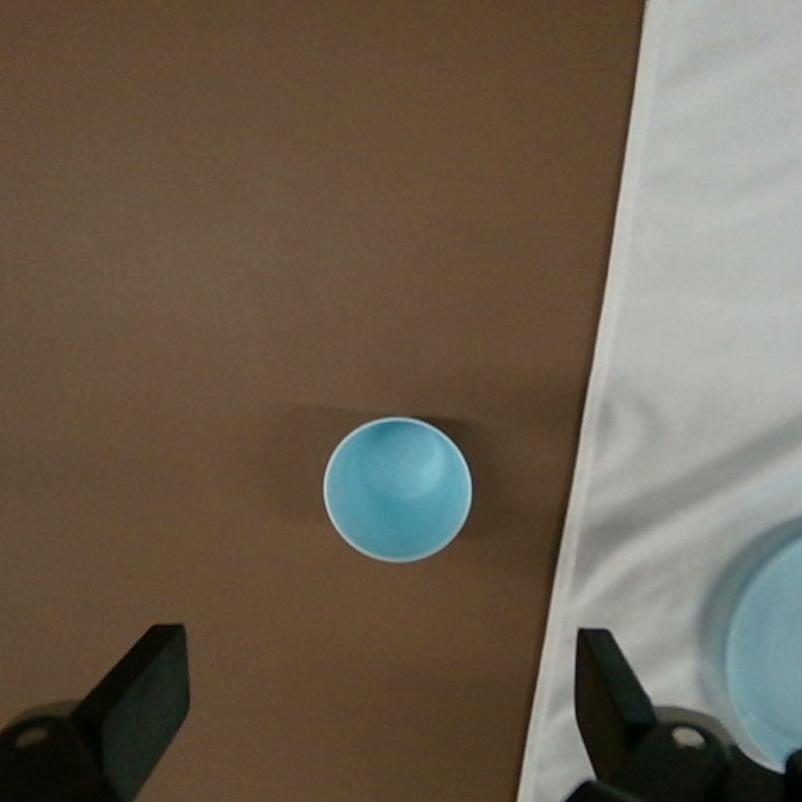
how wide would u say the blue cup at (395, 484) is -> ~87 mm
